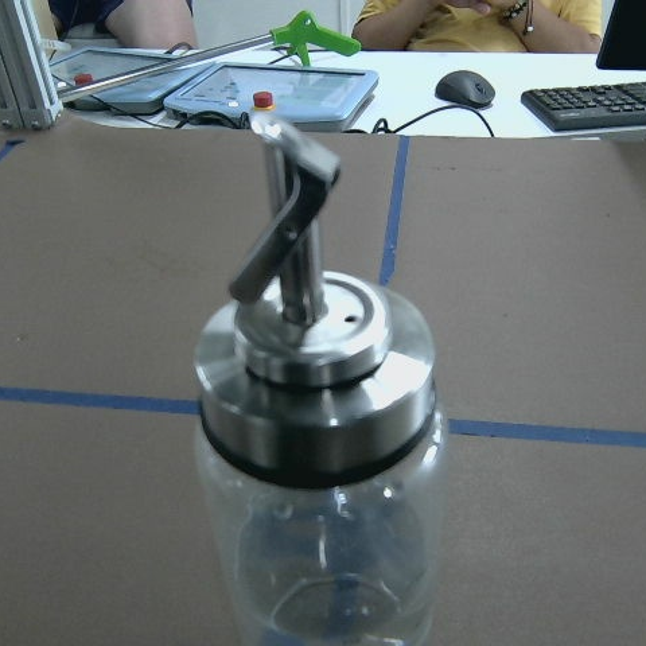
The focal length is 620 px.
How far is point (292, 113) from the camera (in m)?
0.902
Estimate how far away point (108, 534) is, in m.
0.283
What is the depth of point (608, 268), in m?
0.447
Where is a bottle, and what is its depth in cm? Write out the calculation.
Position in the image: (320, 434)
Edges: (198, 380), (432, 380)
Apparent span = 432 − 198 = 234 px
True span ≈ 4.7 cm
Distance = focal length × true span / apparent span = 620 × 4.7 / 234 = 12.5 cm
